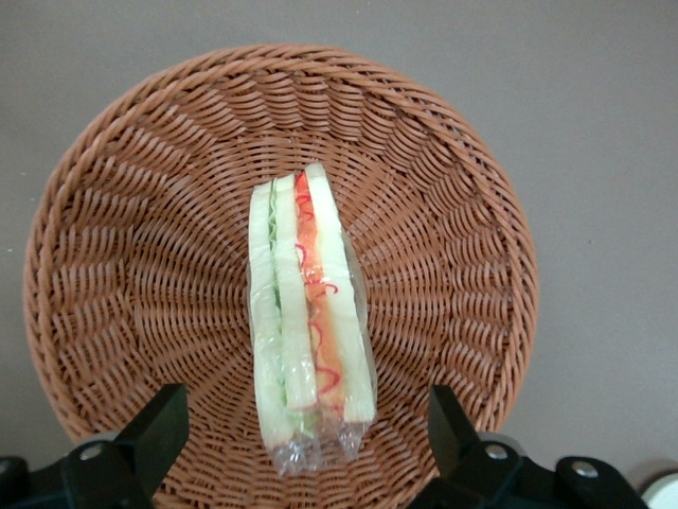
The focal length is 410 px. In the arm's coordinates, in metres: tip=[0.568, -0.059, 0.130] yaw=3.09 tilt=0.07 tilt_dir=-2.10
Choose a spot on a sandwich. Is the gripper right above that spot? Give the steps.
Sandwich: pixel (309, 317)
Spot straight below the gripper: (311, 388)
Gap right in the image ≈ -0.001 m
Gap up in the image ≈ 0.024 m
Image right, in the arm's axes = (cos(yaw), sin(yaw)) = (cos(3.09), sin(3.09)) = (-0.999, 0.052)
Image up, in the arm's axes = (-sin(yaw), cos(yaw)) = (-0.052, -0.999)
Move = gap right · image right + gap up · image up = -0.001 · (-0.999, 0.052) + 0.024 · (-0.052, -0.999) = (0.000, -0.024) m
Goal = tip + move = (0.568, -0.059) + (0.000, -0.024) = (0.568, -0.083) m
Length of the move = √(0.000² + (-0.024)²) = 0.024 m
Lined up (within 0.02 m)? 0.024 ≥ 0.02, so no
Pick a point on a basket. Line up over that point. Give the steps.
Basket: pixel (127, 265)
Spot straight below the gripper: (311, 388)
Gap right in the image ≈ -0.125 m
Gap up in the image ≈ 0.039 m
Image right, in the arm's axes = (cos(yaw), sin(yaw)) = (cos(3.09), sin(3.09)) = (-0.999, 0.052)
Image up, in the arm's axes = (-sin(yaw), cos(yaw)) = (-0.052, -0.999)
Move = gap right · image right + gap up · image up = -0.125 · (-0.999, 0.052) + 0.039 · (-0.052, -0.999) = (0.123, -0.045) m
Goal = tip + move = (0.568, -0.059) + (0.123, -0.045) = (0.691, -0.104) m
Length of the move = √(0.123² + (-0.045)²) = 0.131 m
Lined up before the move (within 0.02 m)? 0.131 ≥ 0.02, so no
